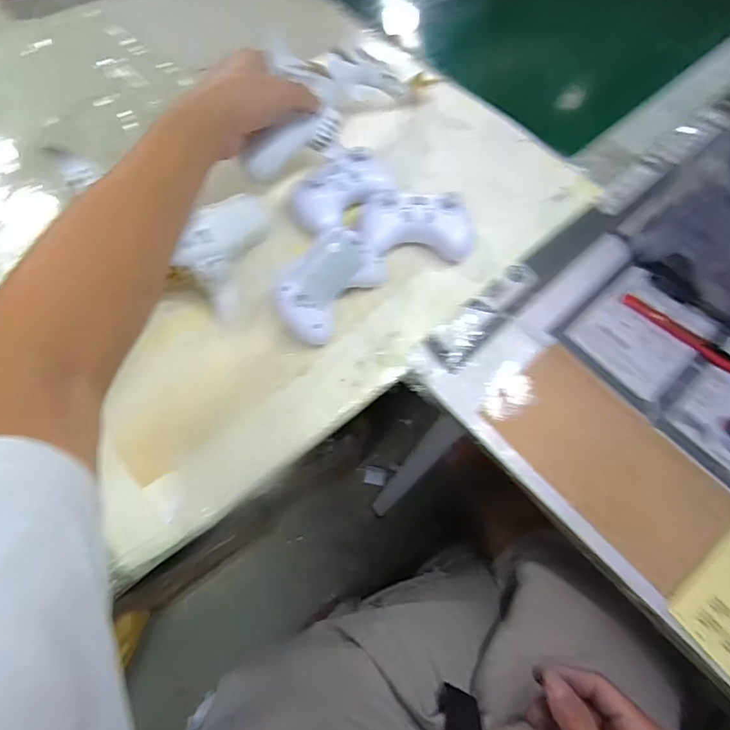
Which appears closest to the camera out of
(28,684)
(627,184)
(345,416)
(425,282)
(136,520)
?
(28,684)

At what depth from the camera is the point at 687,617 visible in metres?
0.409

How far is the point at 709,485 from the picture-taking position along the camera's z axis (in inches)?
17.79

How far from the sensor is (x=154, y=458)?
38.8cm

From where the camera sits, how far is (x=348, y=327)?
0.462 m

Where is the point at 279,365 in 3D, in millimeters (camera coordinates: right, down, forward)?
(-79, -2, 437)

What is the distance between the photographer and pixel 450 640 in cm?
52.4

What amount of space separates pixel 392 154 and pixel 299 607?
0.911 meters

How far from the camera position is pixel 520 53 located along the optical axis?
3.967ft

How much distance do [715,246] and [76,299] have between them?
20.71 inches

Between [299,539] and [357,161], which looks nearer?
[357,161]

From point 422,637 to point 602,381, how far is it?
0.301 meters

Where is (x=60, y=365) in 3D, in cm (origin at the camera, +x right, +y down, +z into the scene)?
(-16.1, 0.0, 24.5)

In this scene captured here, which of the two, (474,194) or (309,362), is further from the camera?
(474,194)

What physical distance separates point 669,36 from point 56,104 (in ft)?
3.639

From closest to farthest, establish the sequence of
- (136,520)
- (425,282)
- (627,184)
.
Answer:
(136,520)
(425,282)
(627,184)

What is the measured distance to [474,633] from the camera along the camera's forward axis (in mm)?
533

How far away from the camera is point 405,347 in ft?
1.500

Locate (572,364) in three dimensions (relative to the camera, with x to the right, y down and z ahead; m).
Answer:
(0.188, -0.003, 0.482)

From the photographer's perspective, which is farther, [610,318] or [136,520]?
[610,318]

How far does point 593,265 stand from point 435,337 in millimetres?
196

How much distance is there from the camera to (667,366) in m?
0.498

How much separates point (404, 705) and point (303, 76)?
0.581m
